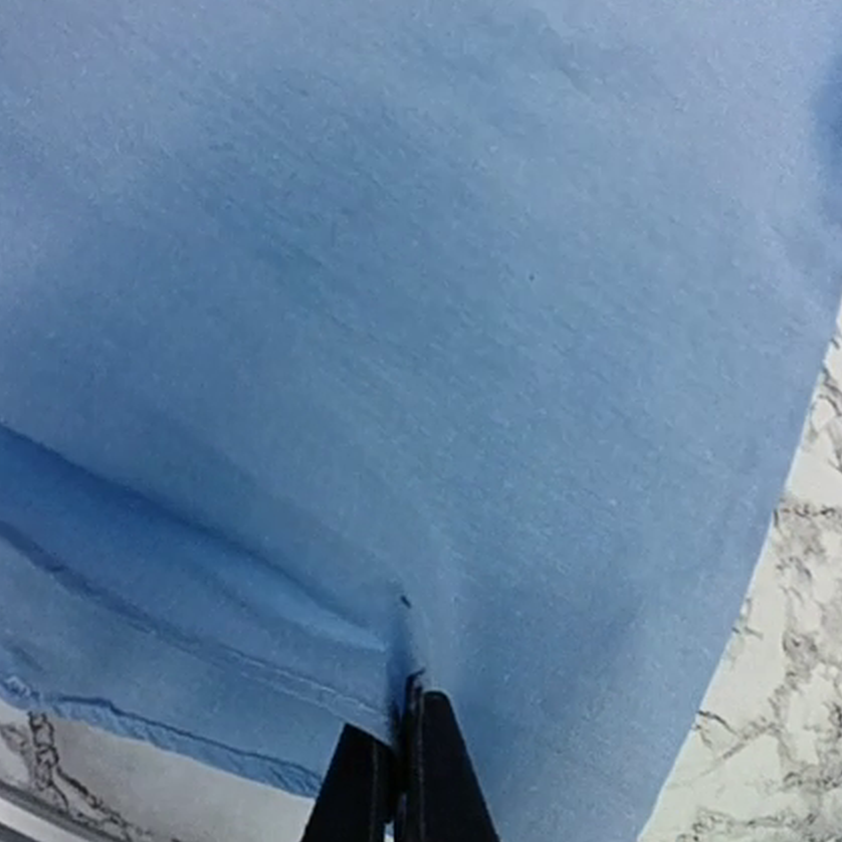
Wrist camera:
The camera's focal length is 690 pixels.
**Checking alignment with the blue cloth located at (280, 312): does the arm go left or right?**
left

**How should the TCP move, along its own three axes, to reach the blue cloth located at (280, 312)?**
1.7 cm to the left, then 4.4 cm up, then 6.0 cm forward

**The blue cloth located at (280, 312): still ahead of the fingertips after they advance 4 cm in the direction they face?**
yes

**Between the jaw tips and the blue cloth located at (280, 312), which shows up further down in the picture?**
the jaw tips

